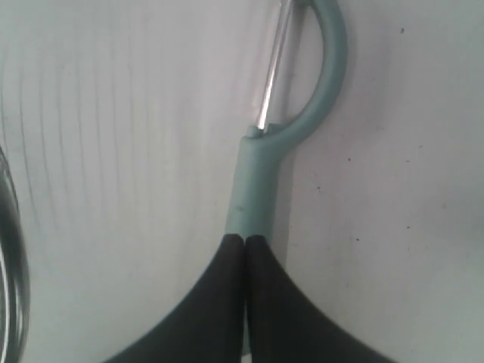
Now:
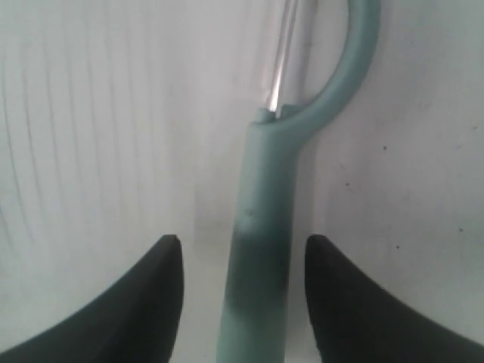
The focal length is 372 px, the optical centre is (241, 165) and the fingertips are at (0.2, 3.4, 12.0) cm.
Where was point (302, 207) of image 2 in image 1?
[281, 205]
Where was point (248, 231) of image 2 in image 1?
[238, 223]
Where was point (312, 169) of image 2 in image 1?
[291, 175]
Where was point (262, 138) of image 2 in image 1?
[251, 150]
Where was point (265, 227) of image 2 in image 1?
[251, 220]
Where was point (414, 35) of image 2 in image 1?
[376, 70]
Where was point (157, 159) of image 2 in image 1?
[165, 164]
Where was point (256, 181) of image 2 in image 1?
[246, 184]
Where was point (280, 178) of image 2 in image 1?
[265, 182]
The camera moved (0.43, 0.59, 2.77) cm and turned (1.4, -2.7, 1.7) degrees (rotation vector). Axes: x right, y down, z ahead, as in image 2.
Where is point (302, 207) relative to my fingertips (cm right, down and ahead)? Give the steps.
Match in image 1: (281, 205)
Lens distortion: small
Corrected for the turn = (281, 205) rotated by (-1.4, 2.7, -1.7) degrees = (300, 213)
Shift in y = 213 - 207 = 6 px, too small to triangulate
Estimated depth ≈ 13.0 cm
Right of the camera = (x - centre x) * depth / focal length = (302 - 241) * 13.0 / 372 = 2.1 cm
Down from the camera = (y - centre y) * depth / focal length = (207 - 165) * 13.0 / 372 = 1.5 cm
From the fingertips = (right, down, depth) - fingertips = (2.1, 1.5, 13.0) - (0.2, 3.4, 12.0) = (1.9, -1.9, 1.0) cm
Would closing now pinch that exact spot? no
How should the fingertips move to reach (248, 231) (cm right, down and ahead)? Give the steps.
Match in image 1: (238, 223)
Lens distortion: small
Corrected for the turn = (238, 223) rotated by (-1.4, 2.7, -1.7) degrees = (257, 232)
Shift in x = 257 - 248 = 9 px, too small to triangulate
Estimated depth ≈ 11.8 cm
Right of the camera = (x - centre x) * depth / focal length = (248 - 241) * 11.8 / 372 = 0.2 cm
Down from the camera = (y - centre y) * depth / focal length = (231 - 165) * 11.8 / 372 = 2.1 cm
From the fingertips = (right, down, depth) - fingertips = (0.2, 2.1, 11.8) - (0.2, 3.4, 12.0) = (0.0, -1.3, -0.2) cm
Would closing now pinch that exact spot? maybe
